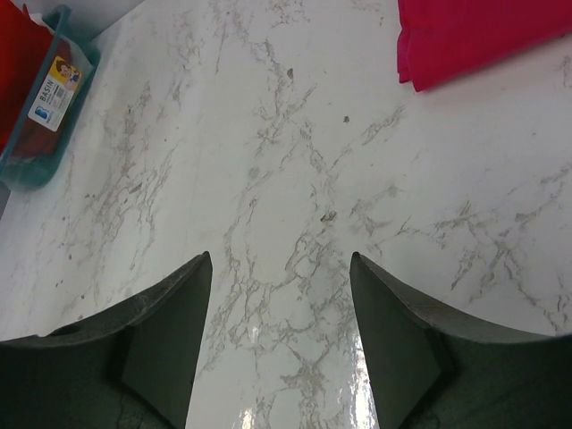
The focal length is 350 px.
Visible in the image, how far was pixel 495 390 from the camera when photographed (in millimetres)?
54

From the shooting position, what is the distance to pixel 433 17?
239 mm

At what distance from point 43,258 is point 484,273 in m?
0.584

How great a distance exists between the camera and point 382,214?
240 millimetres

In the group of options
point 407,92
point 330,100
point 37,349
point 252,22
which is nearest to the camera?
point 37,349

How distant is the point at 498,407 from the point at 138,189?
1.442 feet

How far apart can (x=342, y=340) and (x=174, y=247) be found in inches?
8.01

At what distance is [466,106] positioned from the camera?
0.230 m

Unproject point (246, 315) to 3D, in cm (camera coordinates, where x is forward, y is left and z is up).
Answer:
(27.7, 3.0, -8.0)

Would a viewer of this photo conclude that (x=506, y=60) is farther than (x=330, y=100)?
No

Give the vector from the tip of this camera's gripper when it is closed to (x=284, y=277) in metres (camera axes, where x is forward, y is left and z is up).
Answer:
(0.120, -0.002, -0.027)

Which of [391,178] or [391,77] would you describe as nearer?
[391,178]

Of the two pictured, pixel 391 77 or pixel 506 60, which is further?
pixel 391 77

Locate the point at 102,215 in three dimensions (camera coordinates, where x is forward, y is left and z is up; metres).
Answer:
(0.464, 0.243, -0.001)

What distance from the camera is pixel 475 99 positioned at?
9.00 inches

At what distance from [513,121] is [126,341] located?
0.776 ft

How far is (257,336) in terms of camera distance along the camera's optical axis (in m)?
0.265

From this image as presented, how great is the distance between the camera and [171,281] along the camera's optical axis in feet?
0.364

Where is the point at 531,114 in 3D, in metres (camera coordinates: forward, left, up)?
(0.207, -0.148, 0.060)

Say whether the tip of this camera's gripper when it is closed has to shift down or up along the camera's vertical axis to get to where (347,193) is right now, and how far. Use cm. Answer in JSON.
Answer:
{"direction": "up", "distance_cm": 3.7}

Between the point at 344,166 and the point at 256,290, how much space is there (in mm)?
121

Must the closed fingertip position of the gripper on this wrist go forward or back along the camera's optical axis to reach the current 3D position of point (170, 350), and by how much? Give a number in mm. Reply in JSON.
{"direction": "back", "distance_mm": 52}

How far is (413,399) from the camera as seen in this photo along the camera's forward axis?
80 millimetres

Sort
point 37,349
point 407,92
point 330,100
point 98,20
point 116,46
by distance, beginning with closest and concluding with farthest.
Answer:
point 37,349, point 407,92, point 330,100, point 116,46, point 98,20

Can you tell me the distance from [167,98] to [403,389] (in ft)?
1.535

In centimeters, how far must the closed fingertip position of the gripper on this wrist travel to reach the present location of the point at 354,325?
10.4

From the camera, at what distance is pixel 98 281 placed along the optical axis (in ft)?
1.372
